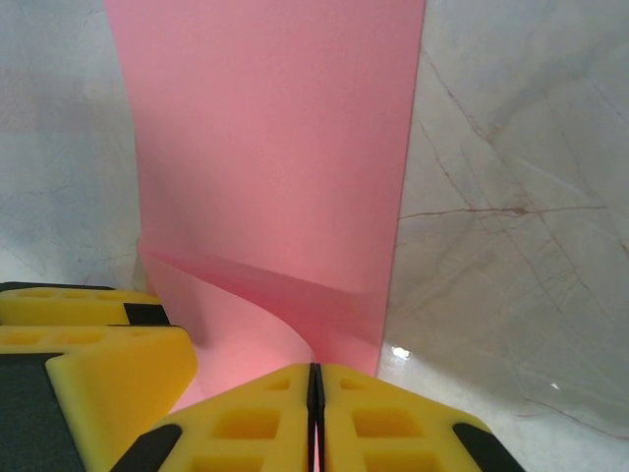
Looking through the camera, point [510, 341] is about 88 millimetres away.
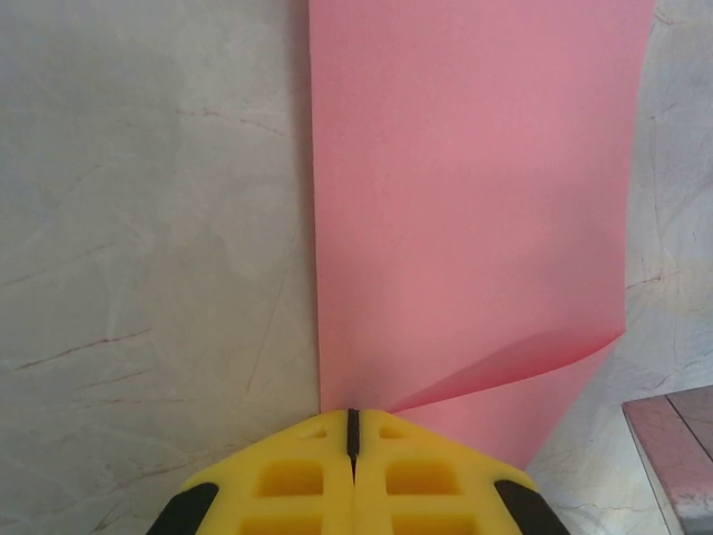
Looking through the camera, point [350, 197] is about 79 millimetres away.
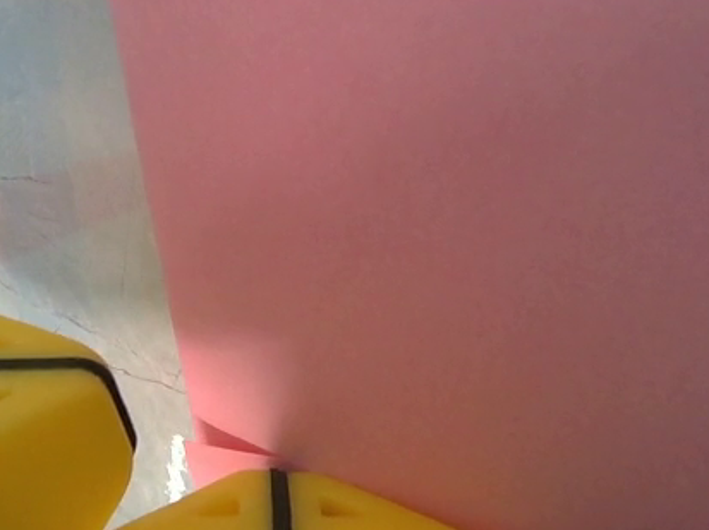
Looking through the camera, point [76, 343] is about 78 millimetres away.
